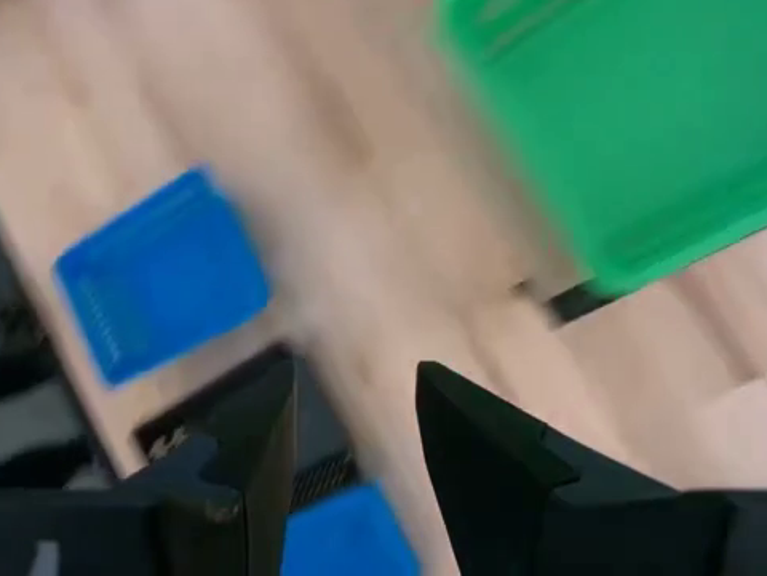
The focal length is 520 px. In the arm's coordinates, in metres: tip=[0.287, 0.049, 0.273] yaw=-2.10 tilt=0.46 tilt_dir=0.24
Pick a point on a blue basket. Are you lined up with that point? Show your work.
Blue basket: pixel (163, 282)
Where the gripper would land: (458, 306)
Error right in the image ~ -0.250 m
Error up in the image ~ 0.015 m
Image right, in the arm's axes = (cos(yaw), sin(yaw)) = (cos(-2.10), sin(-2.10)) = (-0.505, -0.863)
Image up, in the arm's axes = (-sin(yaw), cos(yaw)) = (0.863, -0.505)
Move = error right * image right + error up * image up = -0.250 * (-0.505, -0.863) + 0.015 * (0.863, -0.505) = (0.139, 0.208) m
Goal = tip + move = (0.287, 0.049) + (0.139, 0.208) = (0.426, 0.257) m
Distance to move = sqrt(0.139**2 + 0.208**2) = 0.250 m
Lined up (within 0.02 m)? 0.250 >= 0.02, so no
